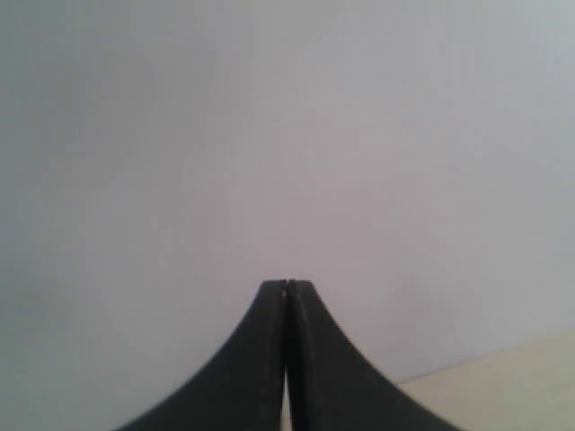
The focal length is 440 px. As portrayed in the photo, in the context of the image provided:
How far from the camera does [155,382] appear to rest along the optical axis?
27.37 inches

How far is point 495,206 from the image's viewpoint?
77.7cm

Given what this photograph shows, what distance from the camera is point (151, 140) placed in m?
0.65

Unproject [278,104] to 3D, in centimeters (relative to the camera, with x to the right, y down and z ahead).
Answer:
(-1.2, -14.0, 67.8)

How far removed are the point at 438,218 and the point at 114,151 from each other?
0.53 meters

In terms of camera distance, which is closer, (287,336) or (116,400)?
(287,336)

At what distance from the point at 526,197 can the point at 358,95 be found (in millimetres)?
360

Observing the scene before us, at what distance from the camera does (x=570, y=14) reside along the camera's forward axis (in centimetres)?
73.0

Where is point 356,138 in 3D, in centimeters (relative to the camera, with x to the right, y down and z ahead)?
(11.3, -9.1, 70.8)

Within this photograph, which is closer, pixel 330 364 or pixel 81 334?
pixel 330 364

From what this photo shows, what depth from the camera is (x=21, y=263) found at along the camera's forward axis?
64.0 centimetres

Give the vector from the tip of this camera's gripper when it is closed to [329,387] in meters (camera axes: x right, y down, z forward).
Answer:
(0.005, -0.002, -0.050)

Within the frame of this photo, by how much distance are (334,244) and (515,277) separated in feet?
1.15

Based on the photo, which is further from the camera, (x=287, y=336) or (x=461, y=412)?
(x=461, y=412)

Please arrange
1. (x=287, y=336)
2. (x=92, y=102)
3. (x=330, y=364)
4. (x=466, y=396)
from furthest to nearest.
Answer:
(x=466, y=396) > (x=92, y=102) > (x=287, y=336) > (x=330, y=364)

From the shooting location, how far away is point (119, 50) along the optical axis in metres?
0.63

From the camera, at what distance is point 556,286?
0.83 m

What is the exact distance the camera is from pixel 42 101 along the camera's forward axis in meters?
0.62

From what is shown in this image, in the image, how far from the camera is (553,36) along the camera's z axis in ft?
2.42

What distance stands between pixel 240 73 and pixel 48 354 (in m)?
0.51

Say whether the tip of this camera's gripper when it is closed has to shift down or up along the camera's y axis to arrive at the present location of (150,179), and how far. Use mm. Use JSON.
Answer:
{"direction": "up", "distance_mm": 56}

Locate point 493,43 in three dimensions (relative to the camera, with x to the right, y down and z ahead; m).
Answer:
(0.335, -0.245, 0.720)

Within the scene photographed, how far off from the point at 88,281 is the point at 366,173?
0.46m

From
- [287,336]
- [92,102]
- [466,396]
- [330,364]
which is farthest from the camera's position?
[466,396]

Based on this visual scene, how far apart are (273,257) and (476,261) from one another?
1.203ft

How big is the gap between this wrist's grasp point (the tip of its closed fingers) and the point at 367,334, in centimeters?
68.9

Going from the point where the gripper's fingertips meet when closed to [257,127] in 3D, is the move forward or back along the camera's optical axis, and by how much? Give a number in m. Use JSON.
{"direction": "forward", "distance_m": 0.558}
